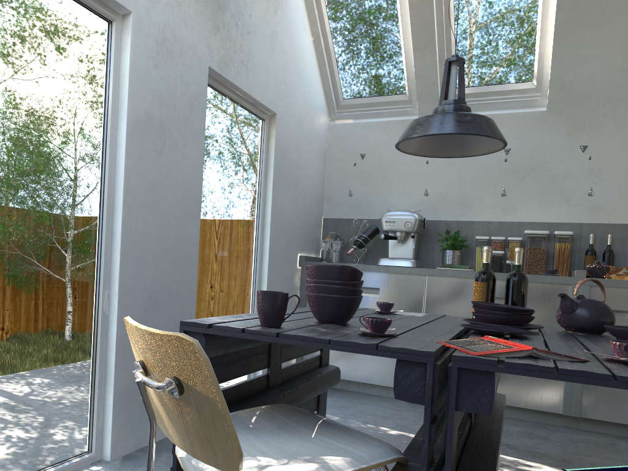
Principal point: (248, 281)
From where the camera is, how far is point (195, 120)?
3042 millimetres

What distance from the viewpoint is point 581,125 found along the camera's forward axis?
162 inches

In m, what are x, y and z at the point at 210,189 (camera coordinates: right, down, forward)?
(-0.23, -0.57, 3.37)

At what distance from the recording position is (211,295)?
3460 mm

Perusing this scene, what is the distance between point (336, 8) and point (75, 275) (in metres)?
3.35

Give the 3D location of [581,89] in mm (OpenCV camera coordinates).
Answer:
(2522, -1441, 4026)

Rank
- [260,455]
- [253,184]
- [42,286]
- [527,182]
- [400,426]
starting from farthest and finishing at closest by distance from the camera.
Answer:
[527,182]
[253,184]
[400,426]
[42,286]
[260,455]

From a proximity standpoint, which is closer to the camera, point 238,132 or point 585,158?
point 238,132

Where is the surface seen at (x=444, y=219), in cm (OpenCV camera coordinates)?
(168, -52, 457)

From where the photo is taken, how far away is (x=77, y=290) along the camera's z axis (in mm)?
2433

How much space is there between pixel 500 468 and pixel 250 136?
8.48ft

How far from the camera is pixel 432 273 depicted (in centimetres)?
407

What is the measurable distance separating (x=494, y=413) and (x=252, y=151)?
2.41 metres

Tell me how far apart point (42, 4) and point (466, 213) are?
358cm

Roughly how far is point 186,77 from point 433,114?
56.4 inches

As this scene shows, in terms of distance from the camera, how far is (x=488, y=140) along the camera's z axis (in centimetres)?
224

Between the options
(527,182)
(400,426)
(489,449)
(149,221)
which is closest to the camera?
(489,449)

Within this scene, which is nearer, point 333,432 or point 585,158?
point 333,432

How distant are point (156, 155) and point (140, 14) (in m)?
0.66

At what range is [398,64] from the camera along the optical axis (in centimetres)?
456

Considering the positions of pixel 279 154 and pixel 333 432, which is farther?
pixel 279 154

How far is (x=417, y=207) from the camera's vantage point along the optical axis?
4673mm

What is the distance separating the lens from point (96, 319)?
254cm
